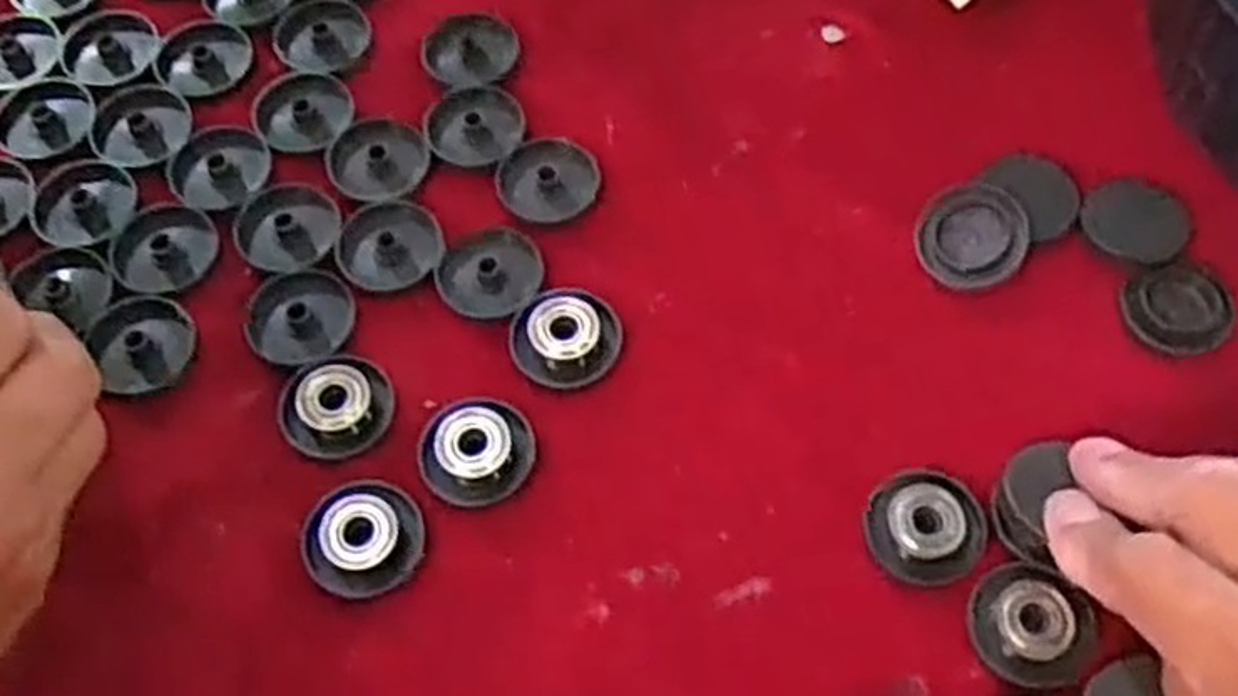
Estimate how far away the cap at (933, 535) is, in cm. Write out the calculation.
Opposite edges: (862, 526), (989, 526)
True size ≈ 3.5 cm
Apparent size = 989 - 862 = 127 px
Focal length ≈ 1230 px
Distance = focal length · true size / apparent size = 1230 · 3.5 / 127 = 33.9 cm
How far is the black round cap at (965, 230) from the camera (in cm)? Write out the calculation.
Opposite edges: (914, 238), (1031, 238)
True size ≈ 3.6 cm
Apparent size = 1031 - 914 = 117 px
Distance = focal length · true size / apparent size = 1230 · 3.6 / 117 = 37.8 cm
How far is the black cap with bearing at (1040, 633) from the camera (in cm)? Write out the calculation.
Opposite edges: (967, 626), (1098, 626)
True size ≈ 3.5 cm
Apparent size = 1098 - 967 = 131 px
Distance = focal length · true size / apparent size = 1230 · 3.5 / 131 = 32.9 cm
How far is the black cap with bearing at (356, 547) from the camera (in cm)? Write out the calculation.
Opposite edges: (301, 542), (427, 542)
True size ≈ 3.5 cm
Apparent size = 427 - 301 = 126 px
Distance = focal length · true size / apparent size = 1230 · 3.5 / 126 = 34.2 cm
